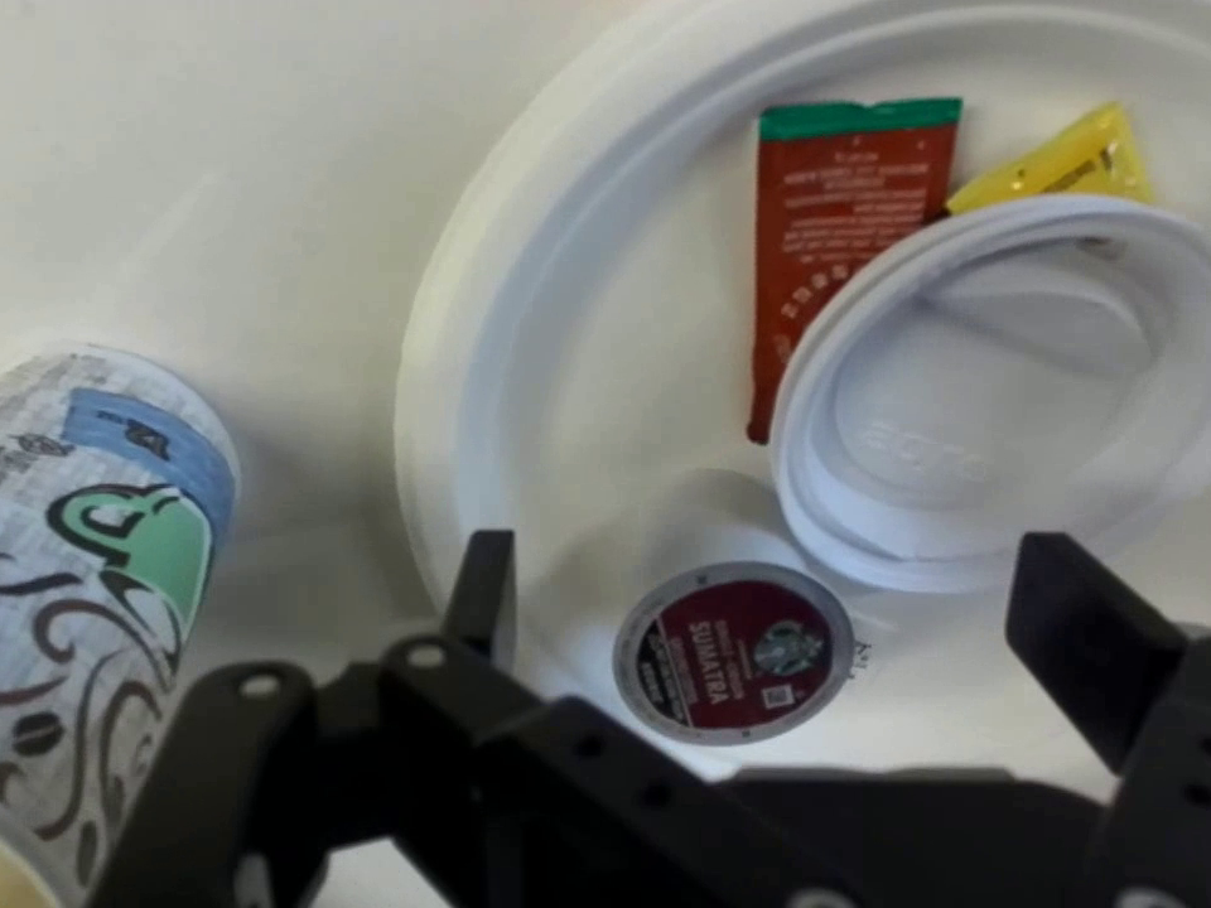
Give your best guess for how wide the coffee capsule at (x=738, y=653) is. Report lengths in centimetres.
Around 4.6 centimetres
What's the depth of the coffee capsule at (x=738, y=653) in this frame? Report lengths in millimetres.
Around 190 millimetres
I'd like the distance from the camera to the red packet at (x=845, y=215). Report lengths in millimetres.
Around 176 millimetres
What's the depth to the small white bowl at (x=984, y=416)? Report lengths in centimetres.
Around 19.3 centimetres
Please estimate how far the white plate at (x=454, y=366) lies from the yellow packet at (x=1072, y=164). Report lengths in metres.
Around 0.122 metres
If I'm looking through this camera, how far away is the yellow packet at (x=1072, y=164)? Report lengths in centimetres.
Around 17.1 centimetres
